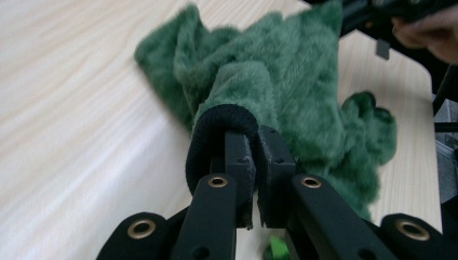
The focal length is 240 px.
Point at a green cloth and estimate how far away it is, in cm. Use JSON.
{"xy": [337, 138], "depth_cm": 13.9}
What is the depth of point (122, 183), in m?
0.17
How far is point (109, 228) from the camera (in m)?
0.16
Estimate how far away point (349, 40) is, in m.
0.35
